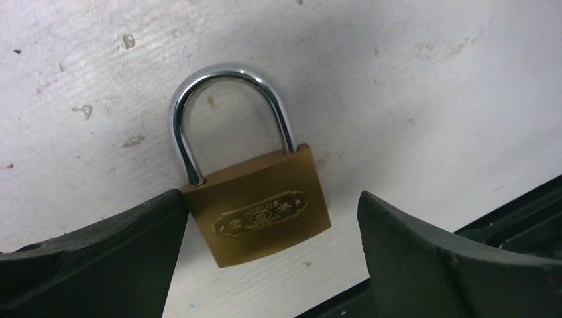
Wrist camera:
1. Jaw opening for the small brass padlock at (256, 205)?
0.056 meters
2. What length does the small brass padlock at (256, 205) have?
0.100 meters
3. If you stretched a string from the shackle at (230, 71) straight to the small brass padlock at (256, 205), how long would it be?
0.065 meters
